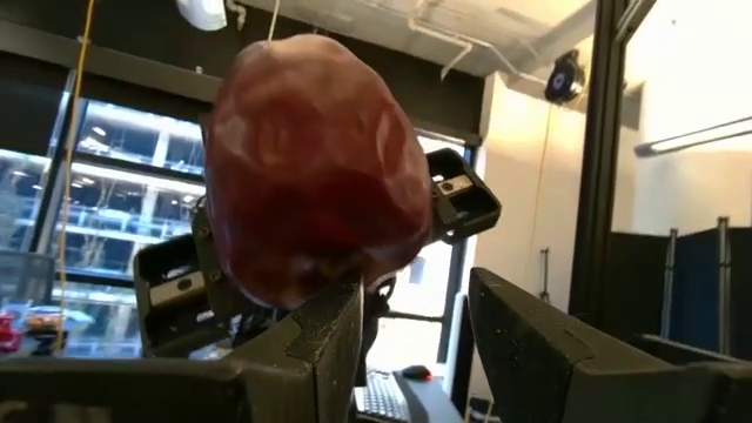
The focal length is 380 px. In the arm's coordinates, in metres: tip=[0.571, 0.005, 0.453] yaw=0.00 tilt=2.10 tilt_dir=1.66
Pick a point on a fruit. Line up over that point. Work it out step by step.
Fruit: at (313, 182)
Where the gripper would land: (414, 281)
Offset right in the picture ≈ -0.029 m
Offset up in the picture ≈ -0.024 m, ignoring height (the point only appears above the landing spot because of the viewpoint)
Picture right, in the arm's axes = (cos(yaw), sin(yaw)) = (cos(0.00), sin(0.00)) = (1.000, 0.000)
Picture up, in the arm's axes = (-sin(yaw), cos(yaw)) = (0.000, 1.000)
Move = offset right × picture right + offset up × picture up = -0.029 × (1.000, 0.000) + (-0.024) × (0.000, 1.000) = (-0.029, -0.024) m
Target = tip + move = (0.571, 0.005) + (-0.029, -0.024) = (0.542, -0.019) m
Length of the move = √((-0.029)² + (-0.024)²) = 0.038 m
Lined up before the move (within 0.02 m)? 0.038 ≥ 0.02, so no
